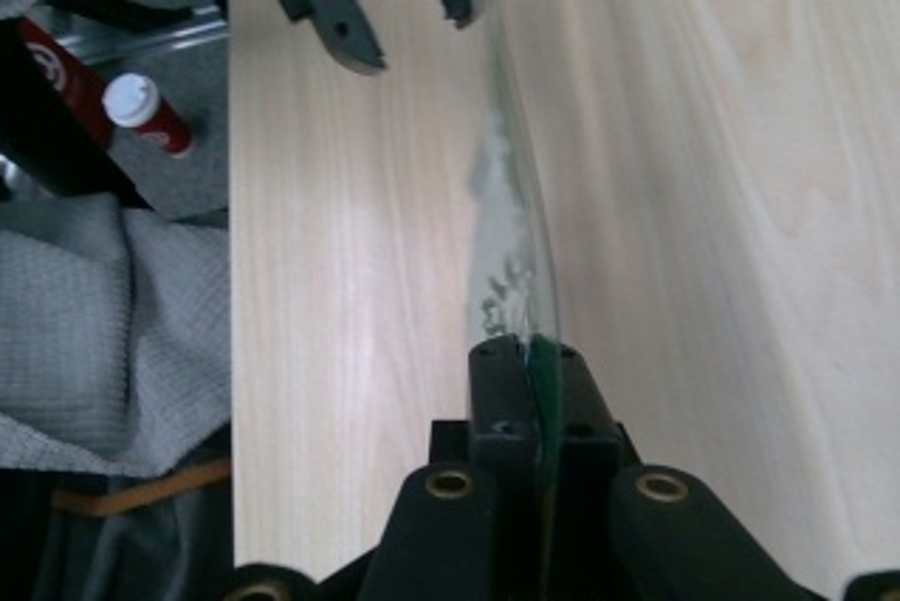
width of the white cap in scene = 8.9 centimeters
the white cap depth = 99.6 centimeters
